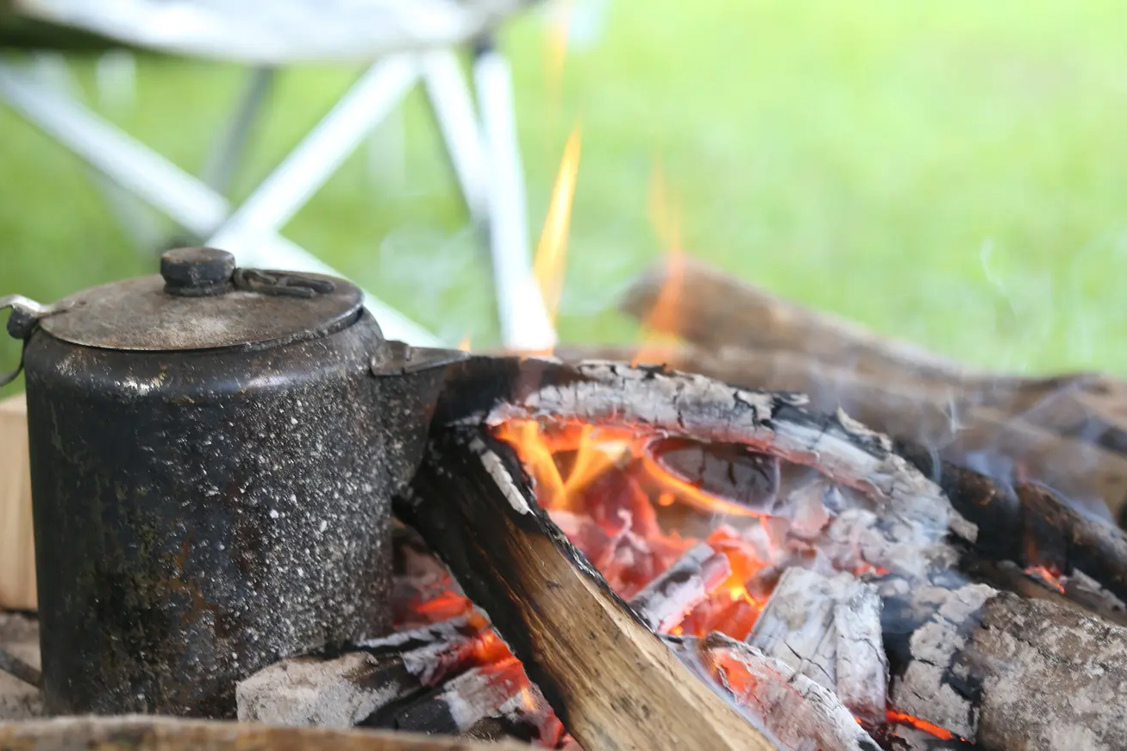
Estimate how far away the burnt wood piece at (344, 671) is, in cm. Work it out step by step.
Opposite edges: (236, 693), (473, 635)
Actual size: about 8.9 cm
Size in the image = sqrt((473 - 236)^2 + (693 - 635)^2) = 244 px
Focal length: about 2650 px
Depth = focal length * actual size / size in the image = 2650 * 8.9 / 244 = 96.7 cm
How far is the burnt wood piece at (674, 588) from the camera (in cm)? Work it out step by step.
Opposite edges: (650, 625), (725, 554)
Actual size: about 4.0 cm
Size in the image = sqrt((725 - 650)^2 + (625 - 554)^2) = 103 px
Depth = focal length * actual size / size in the image = 2650 * 4.0 / 103 = 102.9 cm
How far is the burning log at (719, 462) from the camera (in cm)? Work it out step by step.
Opposite edges: (462, 360), (973, 533)
Actual size: about 20.9 cm
Size in the image = sqrt((973 - 462)^2 + (533 - 360)^2) = 539 px
Depth = focal length * actual size / size in the image = 2650 * 20.9 / 539 = 102.8 cm
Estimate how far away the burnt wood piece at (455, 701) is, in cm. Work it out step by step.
Opposite edges: (367, 727), (519, 661)
Actual size: about 6.1 cm
Size in the image = sqrt((519 - 367)^2 + (727 - 661)^2) = 166 px
Depth = focal length * actual size / size in the image = 2650 * 6.1 / 166 = 97.4 cm
